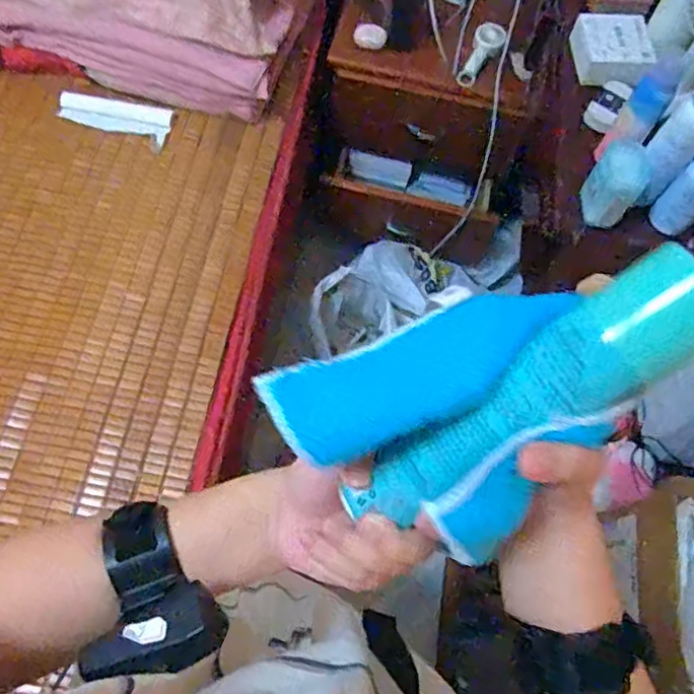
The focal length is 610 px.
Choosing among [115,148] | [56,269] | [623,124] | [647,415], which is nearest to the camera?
[623,124]

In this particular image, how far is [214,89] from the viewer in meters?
1.083

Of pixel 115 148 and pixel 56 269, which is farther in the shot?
pixel 115 148

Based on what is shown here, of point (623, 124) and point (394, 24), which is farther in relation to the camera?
point (394, 24)

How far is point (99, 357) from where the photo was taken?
896 millimetres

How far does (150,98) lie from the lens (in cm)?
108.9

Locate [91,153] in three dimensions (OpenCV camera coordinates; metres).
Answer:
(-0.443, -0.335, 1.051)

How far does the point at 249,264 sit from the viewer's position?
0.986m

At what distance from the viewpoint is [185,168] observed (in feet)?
3.450

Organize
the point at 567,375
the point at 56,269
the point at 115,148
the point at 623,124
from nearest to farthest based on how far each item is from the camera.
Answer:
1. the point at 567,375
2. the point at 623,124
3. the point at 56,269
4. the point at 115,148

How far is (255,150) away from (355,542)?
3.026ft

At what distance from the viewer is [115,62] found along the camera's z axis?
1081 mm

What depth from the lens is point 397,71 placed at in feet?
4.468

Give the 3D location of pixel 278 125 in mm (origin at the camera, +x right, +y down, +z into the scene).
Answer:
(-125, -403, 1101)

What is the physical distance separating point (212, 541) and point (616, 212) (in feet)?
2.032

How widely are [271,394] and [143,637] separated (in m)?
0.152

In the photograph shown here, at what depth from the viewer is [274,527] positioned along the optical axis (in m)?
0.336

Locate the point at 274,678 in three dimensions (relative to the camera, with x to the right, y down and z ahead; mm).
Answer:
(-40, 181, 330)

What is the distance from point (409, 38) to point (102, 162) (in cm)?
72.3

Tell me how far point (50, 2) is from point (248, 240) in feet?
1.718

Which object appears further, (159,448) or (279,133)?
(279,133)

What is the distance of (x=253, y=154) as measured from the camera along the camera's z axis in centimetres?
107.4

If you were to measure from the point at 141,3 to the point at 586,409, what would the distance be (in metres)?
1.091
